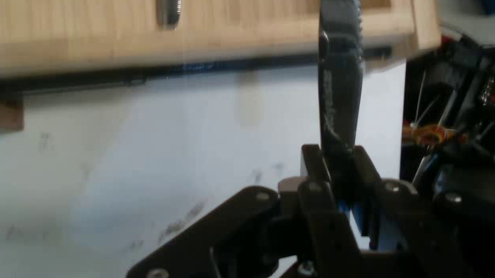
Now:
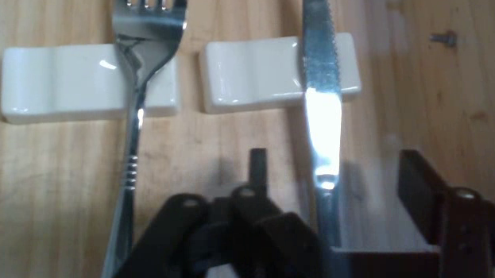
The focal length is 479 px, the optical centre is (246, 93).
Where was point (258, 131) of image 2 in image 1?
out of view
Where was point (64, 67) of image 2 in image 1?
out of view
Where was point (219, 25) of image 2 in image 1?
out of view
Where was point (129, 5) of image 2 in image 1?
out of view
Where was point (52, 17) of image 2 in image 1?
out of view
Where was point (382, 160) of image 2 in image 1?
out of view
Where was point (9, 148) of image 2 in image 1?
out of view
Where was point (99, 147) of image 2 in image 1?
out of view
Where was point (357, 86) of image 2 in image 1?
out of view
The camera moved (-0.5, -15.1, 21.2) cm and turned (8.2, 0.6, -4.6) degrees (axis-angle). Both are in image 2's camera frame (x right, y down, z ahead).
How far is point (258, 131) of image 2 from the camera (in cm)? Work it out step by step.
Match in image 1: out of view, so can't triangulate
Depth ~ 23.2 cm
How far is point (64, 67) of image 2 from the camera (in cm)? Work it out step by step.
Match in image 1: out of view, so can't triangulate
Depth ~ 21.2 cm
